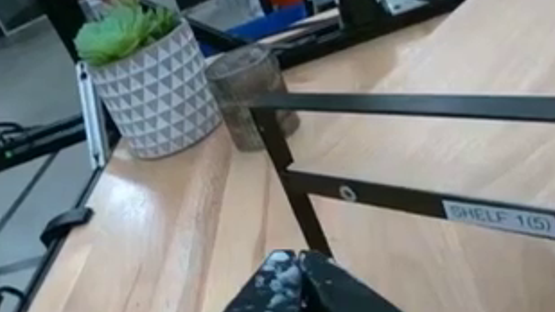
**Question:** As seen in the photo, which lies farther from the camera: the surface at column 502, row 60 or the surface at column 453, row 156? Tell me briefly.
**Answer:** I think the surface at column 502, row 60.

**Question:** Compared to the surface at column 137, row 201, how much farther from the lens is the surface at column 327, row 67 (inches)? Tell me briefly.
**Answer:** My estimate is 4.9 inches.

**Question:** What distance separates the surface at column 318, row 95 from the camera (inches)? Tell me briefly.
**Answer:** About 8.6 inches from the camera.

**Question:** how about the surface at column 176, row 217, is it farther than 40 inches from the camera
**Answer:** no

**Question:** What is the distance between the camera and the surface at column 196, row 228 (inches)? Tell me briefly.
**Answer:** The surface at column 196, row 228 sits about 20.9 inches away.

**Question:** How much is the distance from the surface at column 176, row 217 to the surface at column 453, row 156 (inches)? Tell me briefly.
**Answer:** Somewhere around 15.2 inches.

